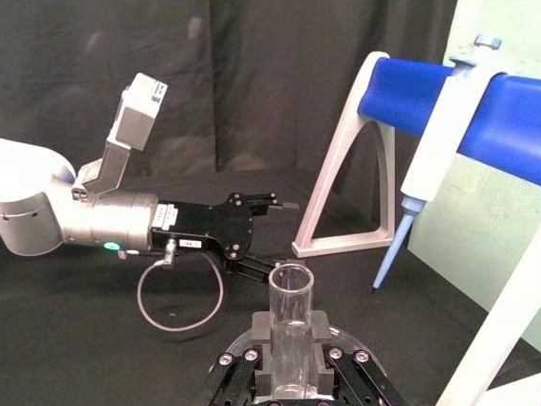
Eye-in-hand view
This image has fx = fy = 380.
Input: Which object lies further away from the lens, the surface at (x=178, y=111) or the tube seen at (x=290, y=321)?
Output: surface at (x=178, y=111)
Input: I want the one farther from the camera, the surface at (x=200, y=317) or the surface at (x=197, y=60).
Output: surface at (x=197, y=60)
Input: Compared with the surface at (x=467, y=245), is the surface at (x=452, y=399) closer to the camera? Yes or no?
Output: Yes.
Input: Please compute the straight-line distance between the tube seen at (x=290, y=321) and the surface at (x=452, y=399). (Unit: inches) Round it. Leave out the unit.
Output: 9
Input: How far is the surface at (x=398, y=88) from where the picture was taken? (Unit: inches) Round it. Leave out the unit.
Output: 16
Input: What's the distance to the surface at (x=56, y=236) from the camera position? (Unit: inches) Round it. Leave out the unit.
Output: 14
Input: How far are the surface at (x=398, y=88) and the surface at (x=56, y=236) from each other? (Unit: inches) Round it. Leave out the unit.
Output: 15
